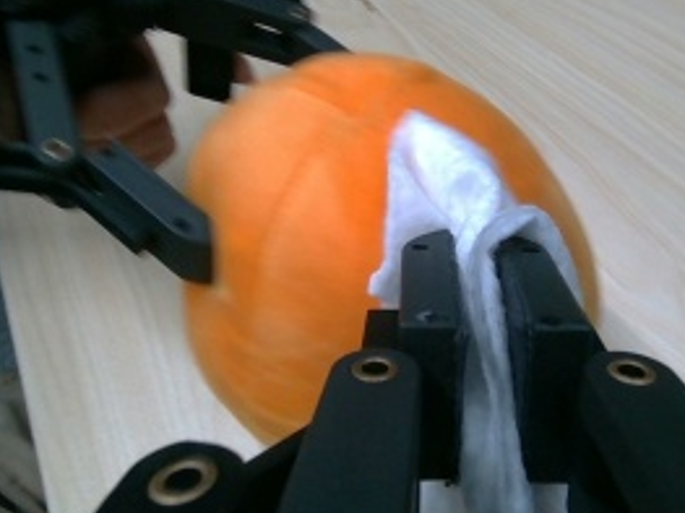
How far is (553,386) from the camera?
72mm

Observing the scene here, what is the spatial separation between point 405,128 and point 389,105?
0.01 meters

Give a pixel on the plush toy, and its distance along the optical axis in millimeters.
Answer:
[293, 222], 108 millimeters

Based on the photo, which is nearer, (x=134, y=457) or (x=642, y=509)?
(x=642, y=509)

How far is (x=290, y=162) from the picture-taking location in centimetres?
11.5

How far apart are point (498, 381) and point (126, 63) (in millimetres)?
178

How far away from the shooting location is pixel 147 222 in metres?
0.14

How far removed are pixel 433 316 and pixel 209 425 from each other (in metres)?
0.18

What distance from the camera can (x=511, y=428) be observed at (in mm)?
79

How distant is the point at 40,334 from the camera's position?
276 mm

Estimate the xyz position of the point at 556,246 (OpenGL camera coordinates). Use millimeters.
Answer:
(39, 2, -99)

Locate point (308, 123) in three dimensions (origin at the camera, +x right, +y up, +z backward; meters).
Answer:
(-0.007, 0.028, -0.119)

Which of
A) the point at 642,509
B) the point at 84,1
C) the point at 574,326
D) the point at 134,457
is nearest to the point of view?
the point at 642,509

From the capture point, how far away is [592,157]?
0.26m

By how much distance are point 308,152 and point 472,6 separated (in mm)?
301

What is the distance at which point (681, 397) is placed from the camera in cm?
5.8

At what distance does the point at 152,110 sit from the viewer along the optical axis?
21.5cm

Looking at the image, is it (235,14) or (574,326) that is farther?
(235,14)
